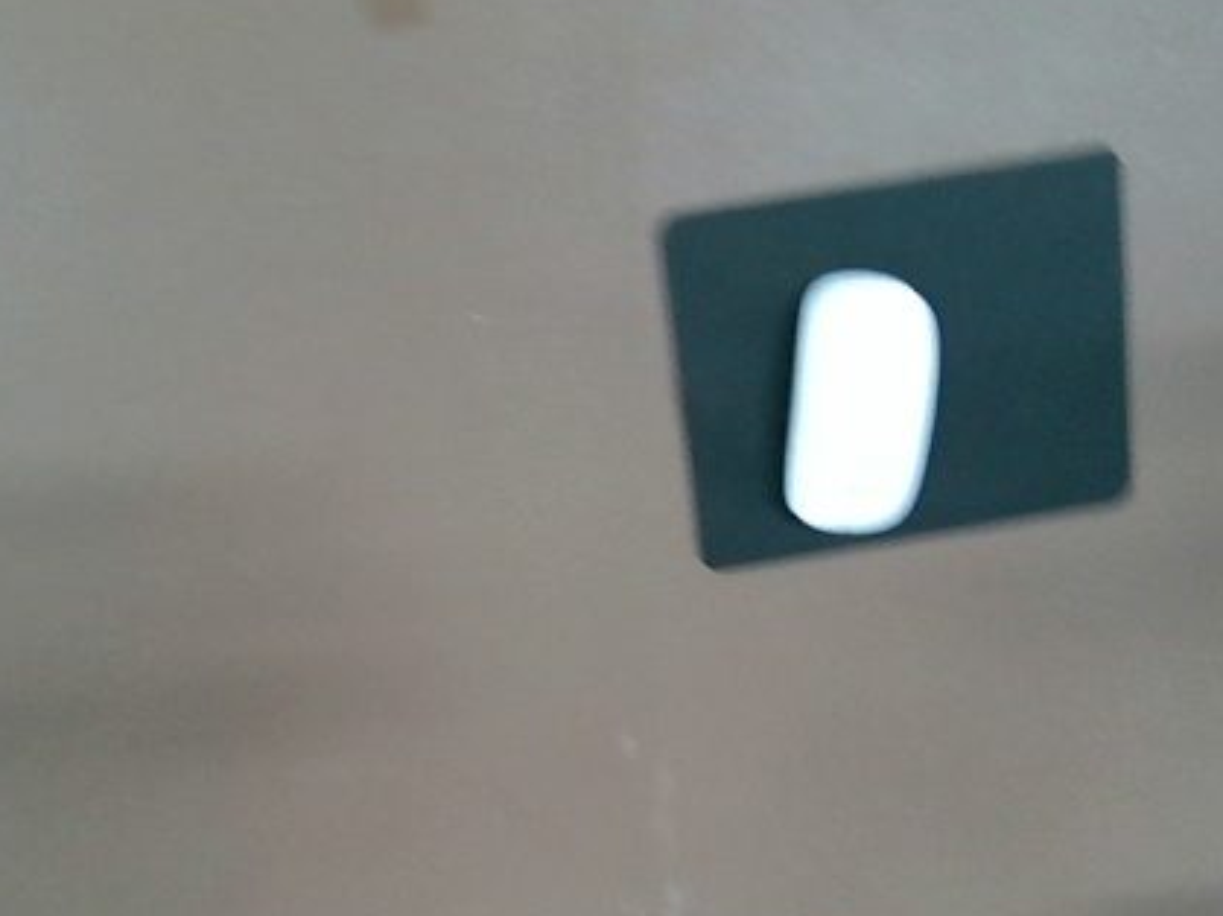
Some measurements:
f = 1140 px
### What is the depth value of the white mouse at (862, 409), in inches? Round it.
19 inches.

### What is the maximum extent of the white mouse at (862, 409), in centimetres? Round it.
11 centimetres.

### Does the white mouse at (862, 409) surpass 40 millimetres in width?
Yes.

